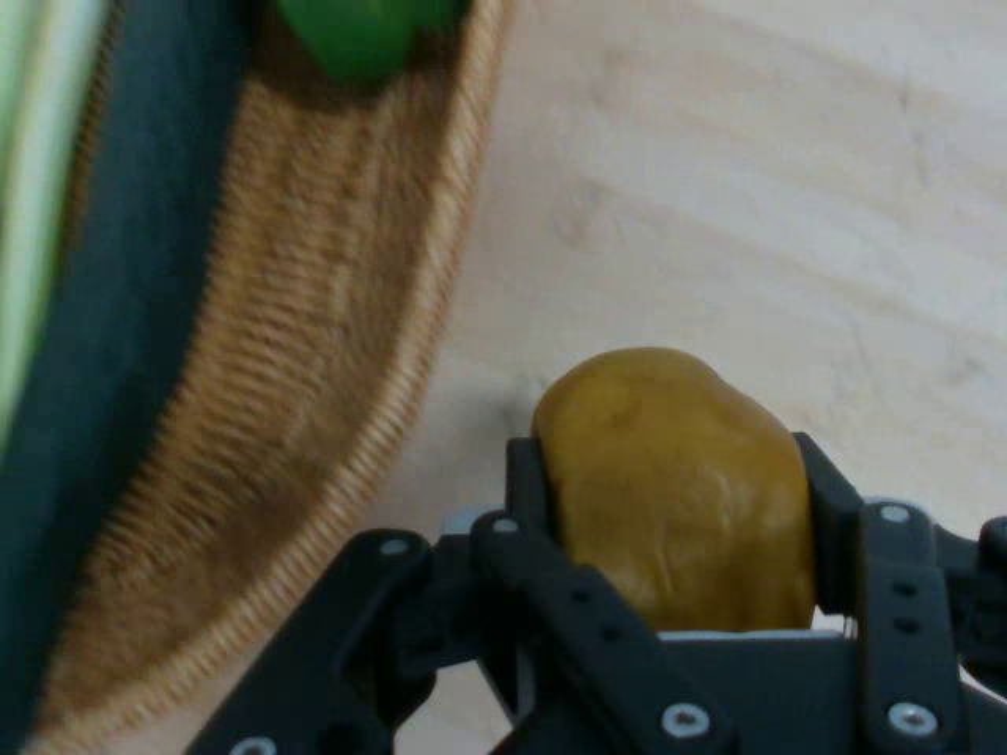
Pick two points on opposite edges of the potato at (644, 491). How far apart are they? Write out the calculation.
Real size ≈ 4.5 cm
Edge pixels: (554, 495), (808, 484)
Apparent size = √((808 - 554)² + (495 - 484)²) = 254 px
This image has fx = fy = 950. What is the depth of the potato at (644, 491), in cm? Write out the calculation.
Distance = focal length × real size / apparent size = 950 × 4.5 / 254 = 16.8 cm
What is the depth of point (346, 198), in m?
0.306
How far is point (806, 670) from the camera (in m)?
0.112
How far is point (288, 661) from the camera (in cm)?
11.5
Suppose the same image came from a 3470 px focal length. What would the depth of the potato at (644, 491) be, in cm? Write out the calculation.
Distance = focal length × real size / apparent size = 3470 × 4.5 / 254 = 61.5 cm
